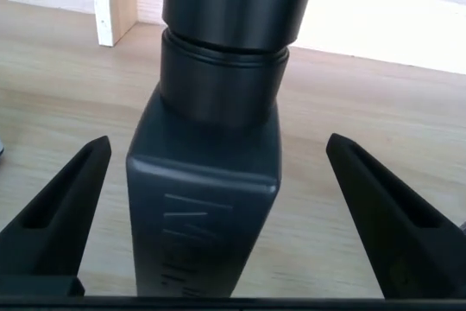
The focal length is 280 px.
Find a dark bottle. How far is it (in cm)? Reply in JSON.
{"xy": [205, 180], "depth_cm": 5.6}
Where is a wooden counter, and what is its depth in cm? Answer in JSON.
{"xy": [374, 103], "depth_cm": 31.2}
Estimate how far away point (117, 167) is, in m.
0.193
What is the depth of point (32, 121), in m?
0.218
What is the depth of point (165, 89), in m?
0.069
